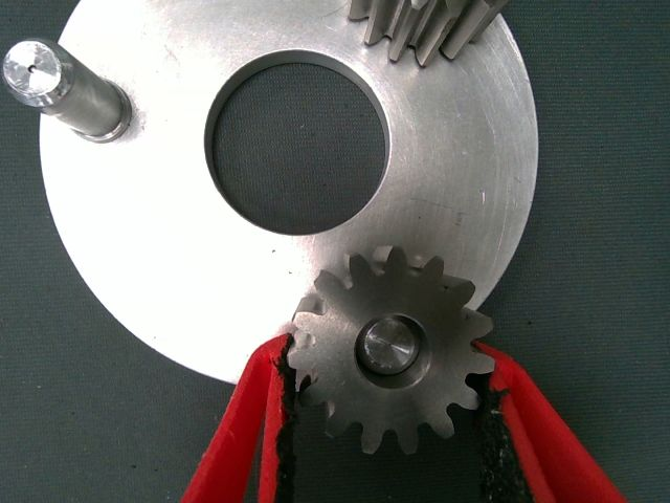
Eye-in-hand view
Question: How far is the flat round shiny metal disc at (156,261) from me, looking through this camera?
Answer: 106 millimeters

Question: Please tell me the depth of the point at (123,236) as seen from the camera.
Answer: 106 millimeters

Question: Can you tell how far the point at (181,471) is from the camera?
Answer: 114 millimeters

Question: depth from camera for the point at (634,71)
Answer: 121 millimeters

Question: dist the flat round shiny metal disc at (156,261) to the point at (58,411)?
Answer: 51 millimeters

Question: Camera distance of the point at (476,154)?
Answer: 111 millimeters

